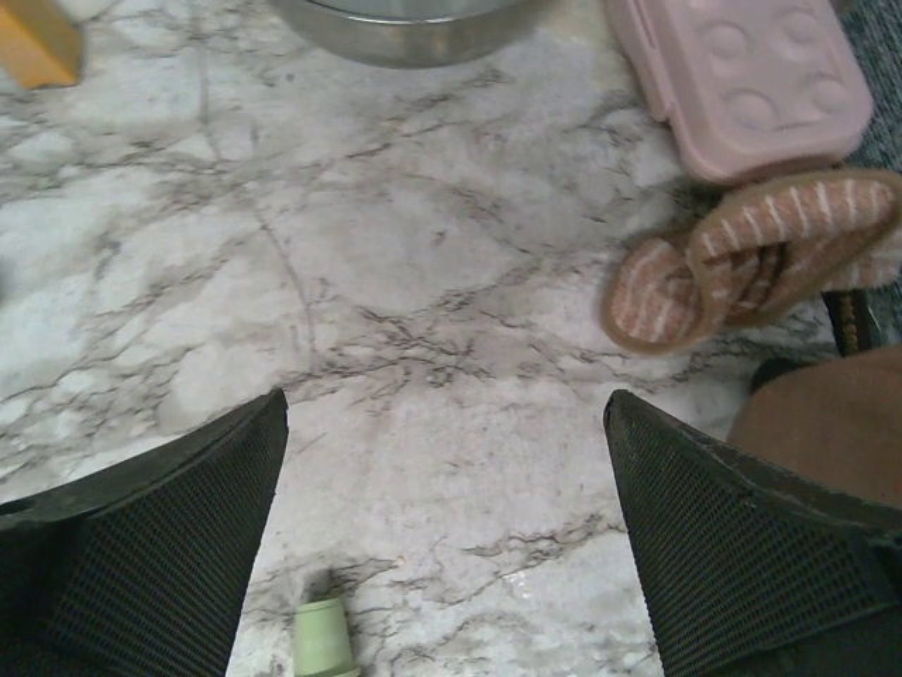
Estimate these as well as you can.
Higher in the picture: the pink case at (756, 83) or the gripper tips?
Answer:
The pink case at (756, 83).
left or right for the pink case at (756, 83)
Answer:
Right.
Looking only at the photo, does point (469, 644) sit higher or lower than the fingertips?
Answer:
Lower.
